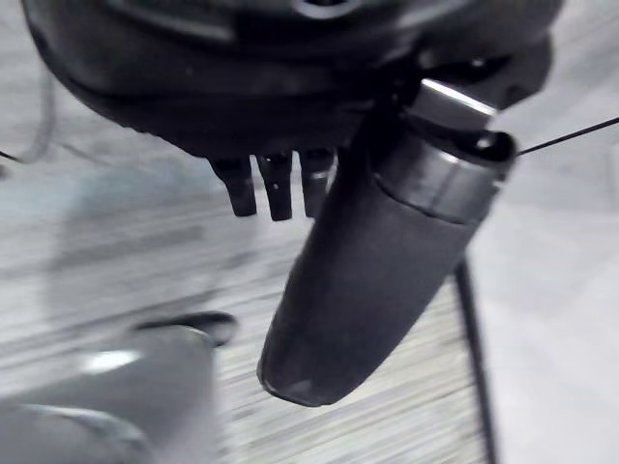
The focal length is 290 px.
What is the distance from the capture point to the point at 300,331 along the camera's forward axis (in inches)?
3.03

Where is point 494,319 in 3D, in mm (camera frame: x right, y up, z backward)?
(422, -188, -725)

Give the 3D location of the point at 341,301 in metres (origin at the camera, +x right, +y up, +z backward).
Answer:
(0.004, -0.013, -0.068)

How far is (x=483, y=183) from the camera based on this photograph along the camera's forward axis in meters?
0.049

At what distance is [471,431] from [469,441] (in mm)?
22

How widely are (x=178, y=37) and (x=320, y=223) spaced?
0.148ft

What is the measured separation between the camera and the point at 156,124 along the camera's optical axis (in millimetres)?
61

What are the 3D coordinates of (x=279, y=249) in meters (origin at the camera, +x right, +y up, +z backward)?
(-0.101, -0.014, -0.652)

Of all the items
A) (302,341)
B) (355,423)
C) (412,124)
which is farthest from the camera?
(355,423)

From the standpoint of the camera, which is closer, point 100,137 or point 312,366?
point 312,366

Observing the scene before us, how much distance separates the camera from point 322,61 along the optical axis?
0.047m

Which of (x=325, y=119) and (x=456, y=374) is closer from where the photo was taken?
(x=325, y=119)

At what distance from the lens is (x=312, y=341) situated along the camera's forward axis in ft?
0.246

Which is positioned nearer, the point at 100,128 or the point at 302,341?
the point at 302,341

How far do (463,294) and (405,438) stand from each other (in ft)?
1.203

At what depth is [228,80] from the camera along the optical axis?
0.052 meters

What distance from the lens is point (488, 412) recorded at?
71.4 centimetres

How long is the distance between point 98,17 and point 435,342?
801 mm

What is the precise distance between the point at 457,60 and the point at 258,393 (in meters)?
0.677

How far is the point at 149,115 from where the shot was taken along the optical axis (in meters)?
0.057

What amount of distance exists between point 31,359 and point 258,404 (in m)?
0.433

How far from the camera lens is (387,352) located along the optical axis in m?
0.076

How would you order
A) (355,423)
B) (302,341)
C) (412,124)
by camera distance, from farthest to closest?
(355,423), (302,341), (412,124)
